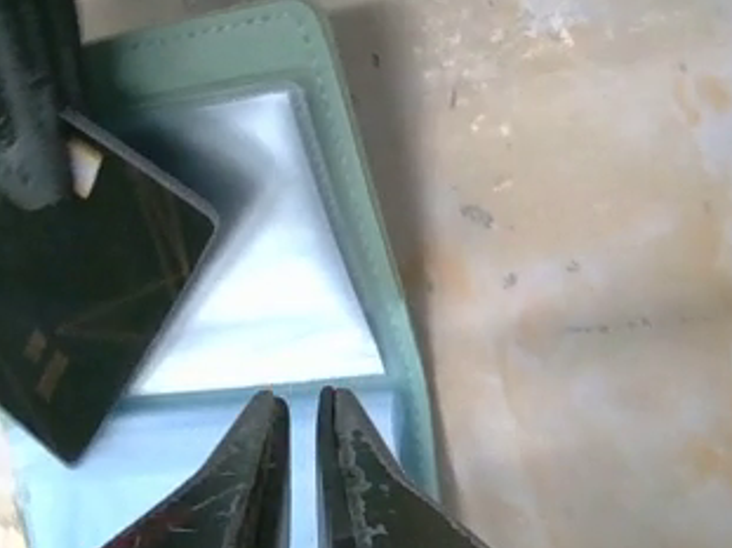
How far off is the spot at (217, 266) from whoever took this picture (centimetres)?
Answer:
19.3 cm
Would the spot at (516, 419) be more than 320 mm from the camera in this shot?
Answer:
no
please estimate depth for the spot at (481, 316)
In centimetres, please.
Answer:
19.3 cm
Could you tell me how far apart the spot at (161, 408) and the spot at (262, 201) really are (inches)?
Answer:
2.2 in
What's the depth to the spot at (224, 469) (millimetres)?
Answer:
110 mm
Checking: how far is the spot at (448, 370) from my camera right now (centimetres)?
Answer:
19.8 cm
